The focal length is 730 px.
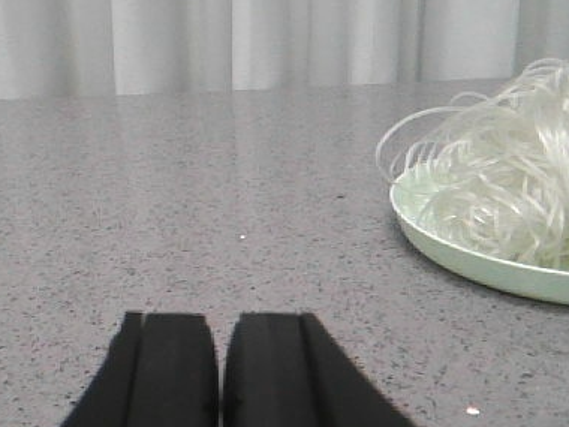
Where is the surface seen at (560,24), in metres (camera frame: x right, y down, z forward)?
(0.298, -0.205, 0.823)

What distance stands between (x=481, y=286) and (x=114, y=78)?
0.526 m

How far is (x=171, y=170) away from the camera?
1.747 feet

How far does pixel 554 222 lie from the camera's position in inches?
13.98

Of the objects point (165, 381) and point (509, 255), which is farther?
point (509, 255)

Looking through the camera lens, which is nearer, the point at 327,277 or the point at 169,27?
the point at 327,277

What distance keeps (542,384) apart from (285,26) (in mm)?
566

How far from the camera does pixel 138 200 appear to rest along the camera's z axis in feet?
1.555

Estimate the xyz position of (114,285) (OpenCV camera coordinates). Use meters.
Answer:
(-0.085, 0.036, 0.363)

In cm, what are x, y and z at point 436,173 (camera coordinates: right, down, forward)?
(9.1, -2.4, 44.9)

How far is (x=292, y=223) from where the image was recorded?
43.4 cm

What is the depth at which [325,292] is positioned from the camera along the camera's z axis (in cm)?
35.5

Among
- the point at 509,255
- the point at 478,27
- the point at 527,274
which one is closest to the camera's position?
the point at 527,274

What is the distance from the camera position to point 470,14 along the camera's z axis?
0.794 metres

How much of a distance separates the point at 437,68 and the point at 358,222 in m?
0.439

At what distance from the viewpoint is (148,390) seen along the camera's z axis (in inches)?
3.65

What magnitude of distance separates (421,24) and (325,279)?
51.8 centimetres

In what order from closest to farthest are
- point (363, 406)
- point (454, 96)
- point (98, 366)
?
point (363, 406)
point (98, 366)
point (454, 96)

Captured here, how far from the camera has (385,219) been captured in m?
0.440

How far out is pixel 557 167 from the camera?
0.359 m

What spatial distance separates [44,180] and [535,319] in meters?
0.342

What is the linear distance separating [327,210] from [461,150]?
0.088 metres

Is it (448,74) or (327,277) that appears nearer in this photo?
(327,277)
